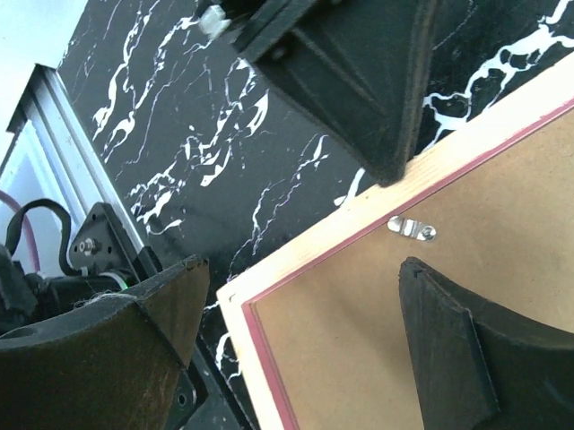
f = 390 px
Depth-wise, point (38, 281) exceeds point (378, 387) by 8 centimeters.
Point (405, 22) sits 12 centimeters from the camera.
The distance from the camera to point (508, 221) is 15 centimeters.
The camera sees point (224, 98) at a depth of 27 centimeters.
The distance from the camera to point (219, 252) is 26 centimeters.
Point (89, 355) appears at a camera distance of 8 centimeters.
